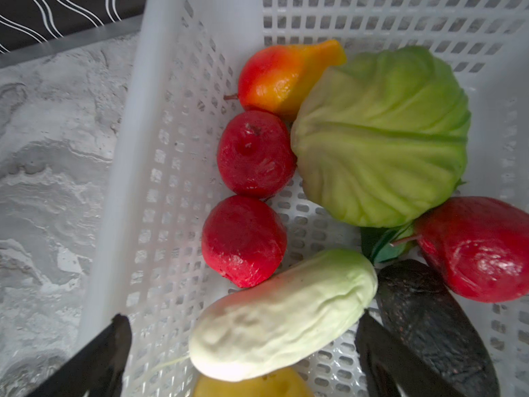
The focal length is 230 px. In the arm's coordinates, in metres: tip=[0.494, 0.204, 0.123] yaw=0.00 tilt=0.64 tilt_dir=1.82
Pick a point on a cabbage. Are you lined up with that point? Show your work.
Cabbage: at (382, 125)
Spot straight below the gripper: (257, 294)
Offset right in the picture ≈ 0.066 m
Offset up in the picture ≈ 0.084 m
Picture right, in the arm's axes = (cos(yaw), sin(yaw)) = (cos(0.00), sin(0.00)) = (1.000, 0.000)
Picture up, in the arm's axes = (-sin(yaw), cos(yaw)) = (0.000, 1.000)
Move = offset right × picture right + offset up × picture up = 0.066 × (1.000, 0.000) + 0.084 × (0.000, 1.000) = (0.066, 0.084) m
Goal = tip + move = (0.494, 0.204) + (0.066, 0.084) = (0.560, 0.288) m
Distance to move = √(0.066² + 0.084²) = 0.107 m
Lined up (within 0.02 m)? 0.107 ≥ 0.02, so no
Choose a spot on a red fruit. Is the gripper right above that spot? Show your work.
Red fruit: at (243, 232)
Spot straight below the gripper: (257, 294)
Offset right in the picture ≈ -0.007 m
Offset up in the picture ≈ 0.038 m
Picture right, in the arm's axes = (cos(yaw), sin(yaw)) = (cos(0.00), sin(0.00)) = (1.000, 0.000)
Picture up, in the arm's axes = (-sin(yaw), cos(yaw)) = (0.000, 1.000)
Move = offset right × picture right + offset up × picture up = -0.007 × (1.000, 0.000) + 0.038 × (0.000, 1.000) = (-0.007, 0.038) m
Goal = tip + move = (0.494, 0.204) + (-0.007, 0.038) = (0.487, 0.242) m
Distance to move = √((-0.007)² + 0.038²) = 0.039 m
Lined up (within 0.02 m)? 0.039 ≥ 0.02, so no
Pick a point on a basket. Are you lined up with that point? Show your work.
Basket: at (509, 44)
Spot straight below the gripper: (257, 294)
Offset right in the picture ≈ 0.166 m
Offset up in the picture ≈ 0.150 m
Picture right, in the arm's axes = (cos(yaw), sin(yaw)) = (cos(0.00), sin(0.00)) = (1.000, 0.000)
Picture up, in the arm's axes = (-sin(yaw), cos(yaw)) = (0.000, 1.000)
Move = offset right × picture right + offset up × picture up = 0.166 × (1.000, 0.000) + 0.150 × (0.000, 1.000) = (0.166, 0.150) m
Goal = tip + move = (0.494, 0.204) + (0.166, 0.150) = (0.660, 0.354) m
Distance to move = √(0.166² + 0.150²) = 0.224 m
Lined up (within 0.02 m)? 0.224 ≥ 0.02, so no
